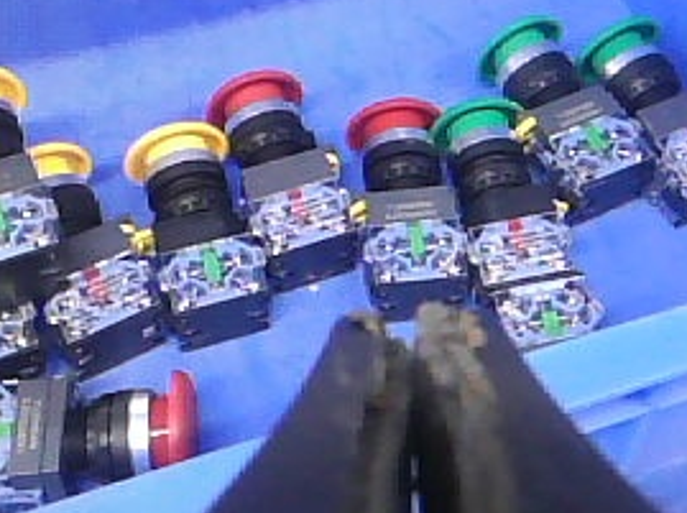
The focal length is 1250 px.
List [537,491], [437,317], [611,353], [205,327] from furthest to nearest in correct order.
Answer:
1. [205,327]
2. [611,353]
3. [437,317]
4. [537,491]

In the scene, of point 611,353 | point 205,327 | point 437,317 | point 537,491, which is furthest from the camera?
point 205,327

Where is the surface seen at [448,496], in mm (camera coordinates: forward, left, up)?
(101, -8, -19)

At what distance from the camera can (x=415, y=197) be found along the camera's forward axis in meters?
0.442

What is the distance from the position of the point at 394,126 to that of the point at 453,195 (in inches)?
1.47

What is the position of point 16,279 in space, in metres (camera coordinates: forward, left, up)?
(0.406, 0.103, -0.007)

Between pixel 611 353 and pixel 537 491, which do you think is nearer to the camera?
pixel 537 491

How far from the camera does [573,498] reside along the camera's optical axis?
0.085 m

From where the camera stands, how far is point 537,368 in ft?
0.863

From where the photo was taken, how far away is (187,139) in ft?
1.498

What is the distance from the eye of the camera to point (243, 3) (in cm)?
52.9

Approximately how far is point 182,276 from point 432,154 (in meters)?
0.101

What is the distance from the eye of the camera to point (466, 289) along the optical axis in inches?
17.20

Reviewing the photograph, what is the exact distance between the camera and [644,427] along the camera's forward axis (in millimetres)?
298

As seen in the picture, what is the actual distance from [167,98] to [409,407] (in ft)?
1.307

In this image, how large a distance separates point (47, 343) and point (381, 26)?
7.64 inches

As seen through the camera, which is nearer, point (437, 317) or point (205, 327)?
point (437, 317)

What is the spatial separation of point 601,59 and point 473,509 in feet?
1.351

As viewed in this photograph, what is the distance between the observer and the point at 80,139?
49.1cm

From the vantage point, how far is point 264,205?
0.444 m

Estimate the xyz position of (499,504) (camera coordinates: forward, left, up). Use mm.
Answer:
(85, -10, -16)

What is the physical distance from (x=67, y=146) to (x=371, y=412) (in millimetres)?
366
